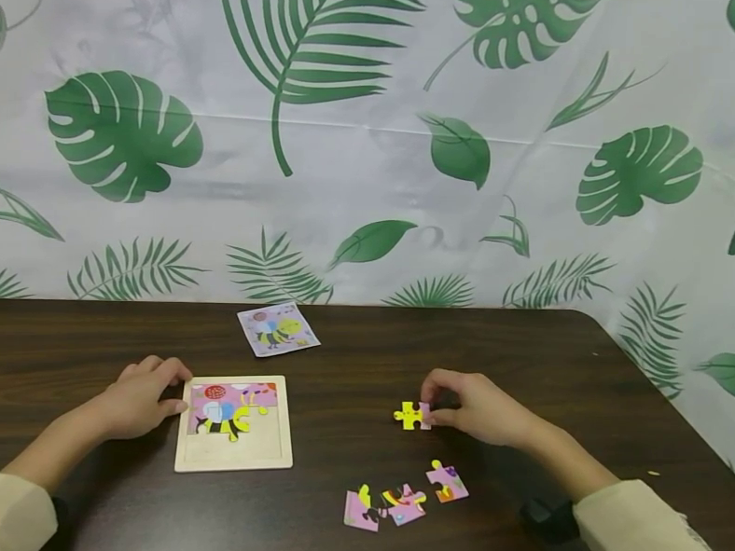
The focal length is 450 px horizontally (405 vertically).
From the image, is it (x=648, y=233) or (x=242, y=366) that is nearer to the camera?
(x=242, y=366)

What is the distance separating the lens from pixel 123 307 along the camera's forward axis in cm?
53.4

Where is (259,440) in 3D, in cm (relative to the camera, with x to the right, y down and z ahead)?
(-10.6, 18.0, 43.4)

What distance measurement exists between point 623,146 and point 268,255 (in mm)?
446

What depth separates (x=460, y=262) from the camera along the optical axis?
2.064 feet

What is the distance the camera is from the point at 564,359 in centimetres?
64.9

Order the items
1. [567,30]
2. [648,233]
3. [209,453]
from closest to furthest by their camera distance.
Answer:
[209,453] → [567,30] → [648,233]

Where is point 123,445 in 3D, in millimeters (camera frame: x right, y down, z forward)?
(-229, 178, 395)

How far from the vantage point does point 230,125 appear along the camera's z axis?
422 millimetres

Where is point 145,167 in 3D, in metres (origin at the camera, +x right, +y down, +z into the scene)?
(-0.228, -0.124, 0.428)

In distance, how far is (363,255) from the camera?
57.9 centimetres

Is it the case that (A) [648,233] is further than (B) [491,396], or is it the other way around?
(A) [648,233]

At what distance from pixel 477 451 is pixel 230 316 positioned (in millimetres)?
328

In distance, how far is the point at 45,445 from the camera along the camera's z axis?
0.942 ft

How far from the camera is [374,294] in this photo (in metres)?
0.634

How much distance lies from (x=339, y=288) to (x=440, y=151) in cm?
23.4

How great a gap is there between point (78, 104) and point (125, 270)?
217mm

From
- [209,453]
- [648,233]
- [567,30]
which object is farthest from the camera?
[648,233]

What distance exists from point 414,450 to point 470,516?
0.250 ft

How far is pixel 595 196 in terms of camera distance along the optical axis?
624 millimetres

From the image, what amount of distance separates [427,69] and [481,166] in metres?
0.142

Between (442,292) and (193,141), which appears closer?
(193,141)

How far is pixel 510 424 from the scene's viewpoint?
0.423 m
